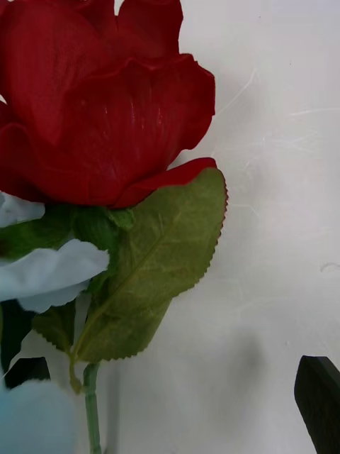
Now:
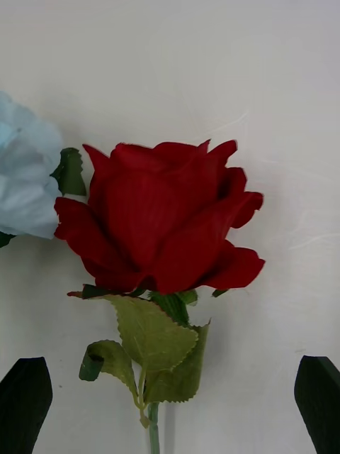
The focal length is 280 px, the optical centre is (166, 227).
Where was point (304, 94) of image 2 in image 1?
[314, 20]
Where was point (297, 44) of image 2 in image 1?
out of view
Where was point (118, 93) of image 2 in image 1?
hidden
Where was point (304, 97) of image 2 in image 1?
[316, 23]
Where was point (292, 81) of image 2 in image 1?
[294, 12]
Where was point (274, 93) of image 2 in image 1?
[279, 34]
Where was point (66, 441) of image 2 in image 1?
out of view
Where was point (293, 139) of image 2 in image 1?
[322, 75]
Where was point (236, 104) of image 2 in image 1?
[241, 65]
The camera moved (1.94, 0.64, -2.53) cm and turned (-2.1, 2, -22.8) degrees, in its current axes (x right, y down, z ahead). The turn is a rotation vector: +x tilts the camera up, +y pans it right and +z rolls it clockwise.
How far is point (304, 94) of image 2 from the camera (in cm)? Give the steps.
Match in image 1: (314, 20)
Lens distortion: too large to triangulate
Estimated depth ~ 14.9 cm
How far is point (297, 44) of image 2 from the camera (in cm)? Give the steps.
Match in image 1: out of view, so can't triangulate
Estimated depth ~ 14.7 cm
